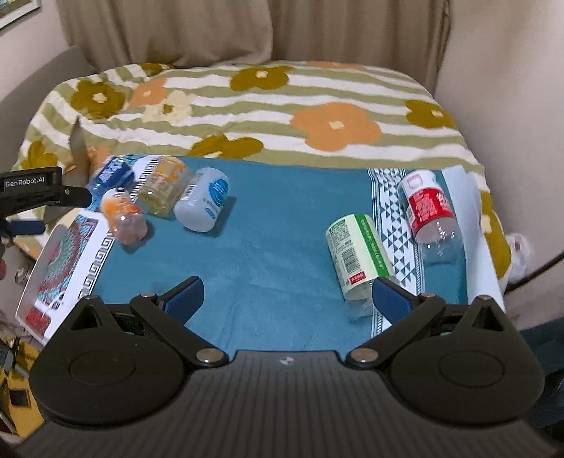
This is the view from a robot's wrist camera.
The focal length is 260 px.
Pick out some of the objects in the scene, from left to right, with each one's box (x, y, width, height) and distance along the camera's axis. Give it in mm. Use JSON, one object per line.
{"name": "floral striped bedspread", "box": [14, 61, 496, 217], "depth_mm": 834}
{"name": "beige curtain", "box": [57, 0, 215, 71], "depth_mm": 1013}
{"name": "blue labeled plastic bottle", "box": [86, 156, 49, 50], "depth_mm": 377}
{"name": "yellow plastic bottle", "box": [137, 156, 56, 62], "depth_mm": 347}
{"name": "white plastic bottle", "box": [174, 168, 55, 64], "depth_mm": 320}
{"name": "beige curtain", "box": [269, 0, 181, 92], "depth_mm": 1026}
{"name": "white plastic bottle", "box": [400, 170, 62, 94], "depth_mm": 292}

